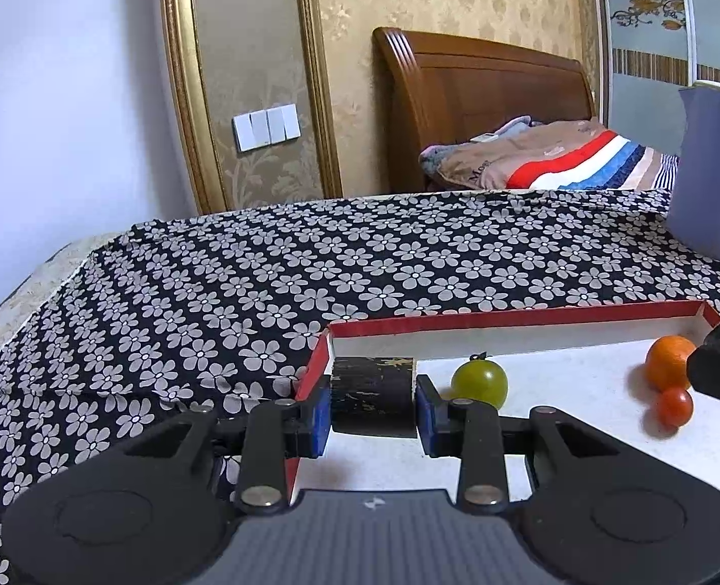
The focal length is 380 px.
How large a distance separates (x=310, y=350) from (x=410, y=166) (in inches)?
38.14

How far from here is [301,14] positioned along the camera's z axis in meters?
0.789

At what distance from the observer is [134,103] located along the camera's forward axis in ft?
2.307

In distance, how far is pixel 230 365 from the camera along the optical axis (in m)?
0.280

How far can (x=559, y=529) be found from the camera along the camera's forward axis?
0.148 ft

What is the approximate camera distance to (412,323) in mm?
249

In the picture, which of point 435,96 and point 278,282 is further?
point 435,96

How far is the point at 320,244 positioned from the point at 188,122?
0.547 meters

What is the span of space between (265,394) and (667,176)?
1.920 metres

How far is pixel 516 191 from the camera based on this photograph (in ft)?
1.780

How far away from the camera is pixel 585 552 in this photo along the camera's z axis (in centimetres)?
3.9

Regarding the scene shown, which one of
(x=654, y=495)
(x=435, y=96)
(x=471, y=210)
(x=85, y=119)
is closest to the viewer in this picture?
(x=654, y=495)

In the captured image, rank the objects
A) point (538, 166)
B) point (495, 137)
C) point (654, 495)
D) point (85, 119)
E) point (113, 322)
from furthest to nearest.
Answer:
point (495, 137) > point (538, 166) > point (85, 119) > point (113, 322) > point (654, 495)

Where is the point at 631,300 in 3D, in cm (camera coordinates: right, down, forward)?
(25.2, 0.7, 28.9)

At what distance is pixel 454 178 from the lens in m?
0.994

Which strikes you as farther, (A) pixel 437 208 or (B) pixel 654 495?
(A) pixel 437 208

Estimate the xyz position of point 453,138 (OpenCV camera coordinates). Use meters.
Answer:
(0.310, -0.516, 1.175)

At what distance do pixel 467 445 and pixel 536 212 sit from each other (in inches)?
18.16

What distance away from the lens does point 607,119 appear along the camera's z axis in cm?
257.9

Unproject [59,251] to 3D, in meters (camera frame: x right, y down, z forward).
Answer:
(-0.627, -0.085, 0.605)

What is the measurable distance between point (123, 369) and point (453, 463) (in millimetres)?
284

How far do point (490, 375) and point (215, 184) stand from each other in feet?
2.654
